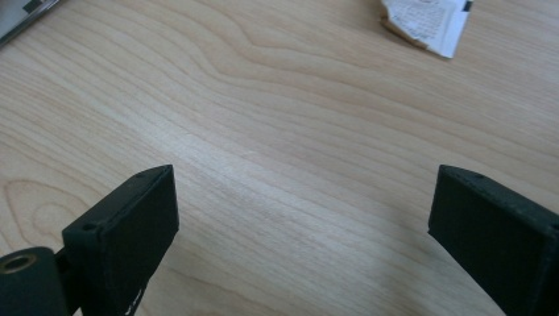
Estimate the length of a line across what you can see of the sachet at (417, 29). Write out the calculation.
Actual size ≈ 4.0 cm
Edges: (389, 29), (462, 29)
Size in pixels = 462 − 389 = 73 px
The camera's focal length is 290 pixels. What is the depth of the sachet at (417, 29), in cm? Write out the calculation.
Distance = focal length × actual size ÷ size in pixels = 290 × 4.0 ÷ 73 = 15.9 cm
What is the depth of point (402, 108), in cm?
13.2
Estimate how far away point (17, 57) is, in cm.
15.2
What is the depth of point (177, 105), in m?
0.136
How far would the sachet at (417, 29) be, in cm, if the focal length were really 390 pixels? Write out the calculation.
Distance = focal length × actual size ÷ size in pixels = 390 × 4.0 ÷ 73 = 21.4 cm
